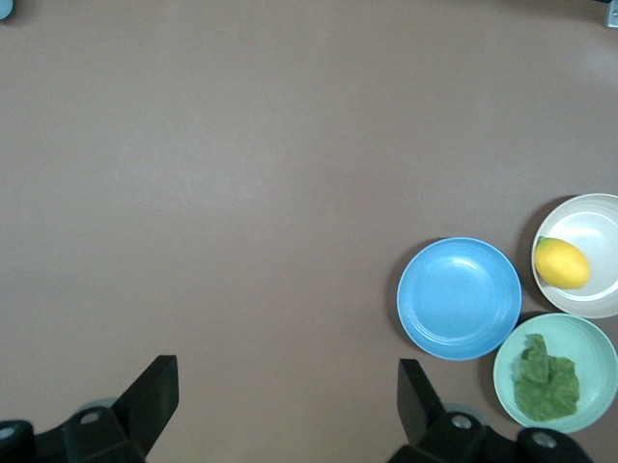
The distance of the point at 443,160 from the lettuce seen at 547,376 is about 39 cm.
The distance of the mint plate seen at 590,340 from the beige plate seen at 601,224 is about 19 cm.
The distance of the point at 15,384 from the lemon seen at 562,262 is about 92 cm.
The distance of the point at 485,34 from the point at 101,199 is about 68 cm.
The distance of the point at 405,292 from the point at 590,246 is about 31 cm.
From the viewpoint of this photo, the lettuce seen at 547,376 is 60 cm away.
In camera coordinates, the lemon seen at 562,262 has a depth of 57 cm.
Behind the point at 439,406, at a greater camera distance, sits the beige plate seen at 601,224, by 49 cm.
